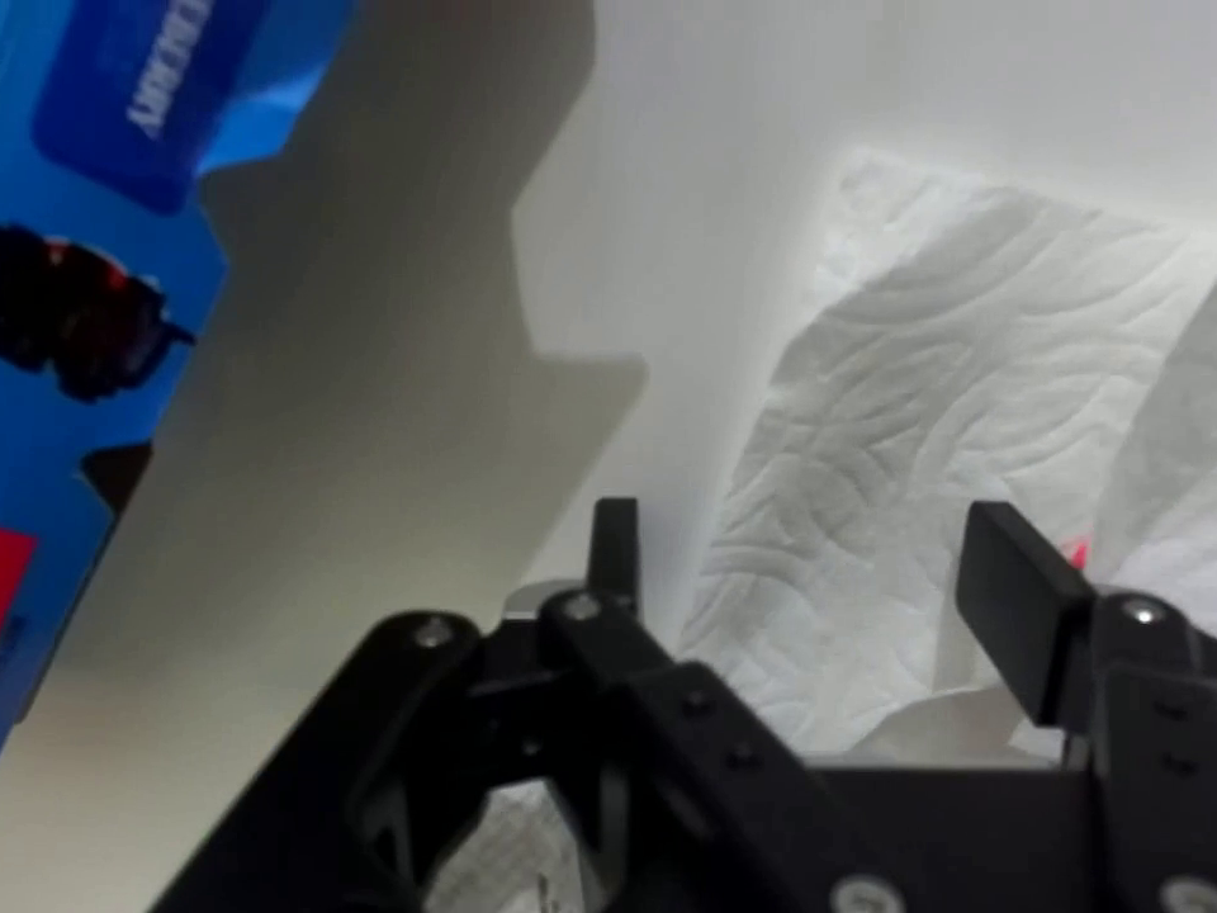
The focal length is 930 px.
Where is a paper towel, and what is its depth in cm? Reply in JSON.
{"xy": [969, 372], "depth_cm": 16.7}
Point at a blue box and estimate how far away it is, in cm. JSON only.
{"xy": [28, 122], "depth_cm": 9.7}
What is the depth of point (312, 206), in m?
0.15
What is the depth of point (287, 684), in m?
0.19
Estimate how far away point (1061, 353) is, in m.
0.17
